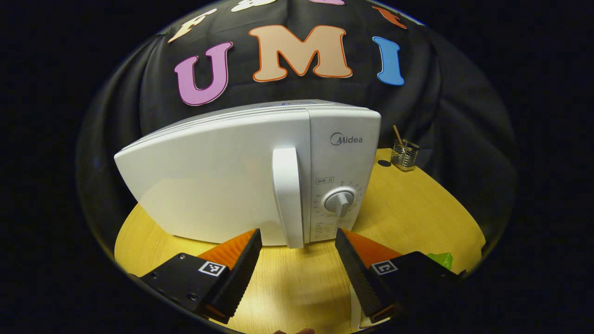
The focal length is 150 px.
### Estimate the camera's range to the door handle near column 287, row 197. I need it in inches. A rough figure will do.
5 in

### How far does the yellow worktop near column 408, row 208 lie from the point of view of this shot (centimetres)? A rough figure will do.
29 cm

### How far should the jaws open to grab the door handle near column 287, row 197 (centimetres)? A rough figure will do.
2 cm

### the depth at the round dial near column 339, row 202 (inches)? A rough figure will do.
6 in

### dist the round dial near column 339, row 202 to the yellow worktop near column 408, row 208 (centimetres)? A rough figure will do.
28 cm

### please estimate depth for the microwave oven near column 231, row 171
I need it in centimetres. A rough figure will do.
14 cm

